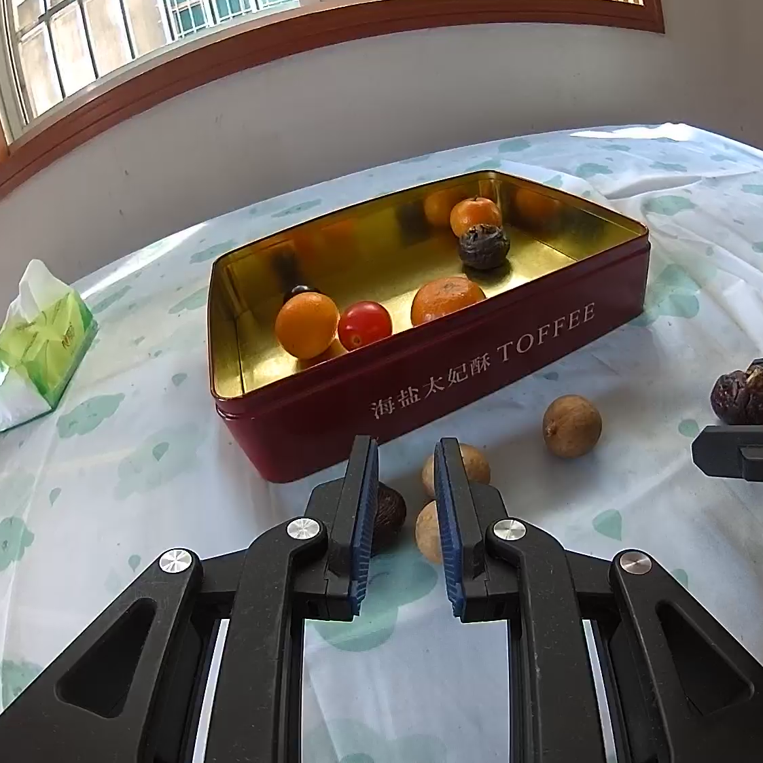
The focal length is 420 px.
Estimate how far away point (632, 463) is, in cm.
14.4
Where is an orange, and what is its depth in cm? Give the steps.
Position in the image: (305, 325)
Edge pixels: (291, 355), (321, 294)
Apparent span = √((321 - 291)² + (355 - 294)²) = 68 px
Physical span ≈ 3.8 cm
Depth = focal length · physical span / apparent span = 420 · 3.8 / 68 = 23.5 cm
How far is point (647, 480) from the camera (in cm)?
13.6
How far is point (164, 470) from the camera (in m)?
0.187
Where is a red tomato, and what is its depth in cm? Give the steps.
Position in the image: (365, 323)
Edge pixels: (338, 332), (389, 313)
Apparent span = √((389 - 338)² + (332 - 313)²) = 54 px
Physical span ≈ 2.9 cm
Depth = focal length · physical span / apparent span = 420 · 2.9 / 54 = 22.6 cm
